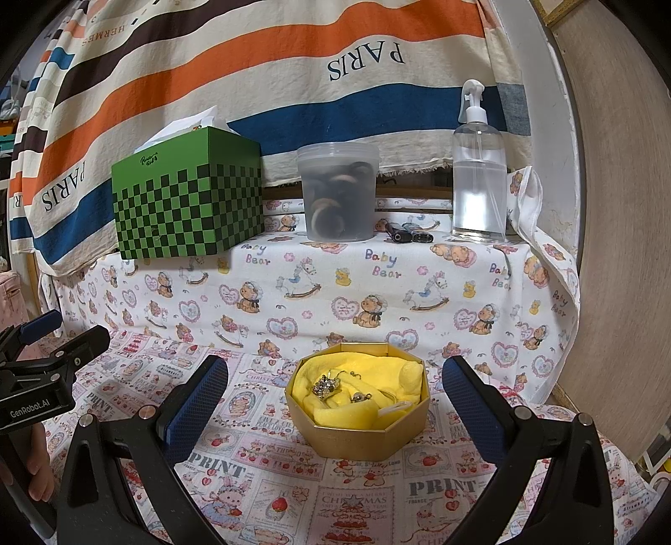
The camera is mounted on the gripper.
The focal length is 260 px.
(1) From where this photo was taken, how far away is the gold octagonal box at (357, 440)?
Solution: 15.9 cm, roughly.
(2) Guess how far the green checkered tissue box at (189, 197) is from the lens.
Solution: I'd say 22.3 cm.
(3) Length of the straight line joining the green checkered tissue box at (189, 197) and the gold octagonal box at (357, 440)?
Solution: roughly 26.7 cm
(4) Tell me the distance from the viewpoint to the spray bottle at (478, 168).
Solution: Approximately 25.3 cm.
(5) Tell me the distance between the camera and the spot at pixel (431, 372).
Solution: It's about 26.4 cm away.
(6) What is the Euclidean distance between the spot at pixel (213, 148) and the spray bottle at (478, 168)?
Solution: Roughly 29.8 cm.
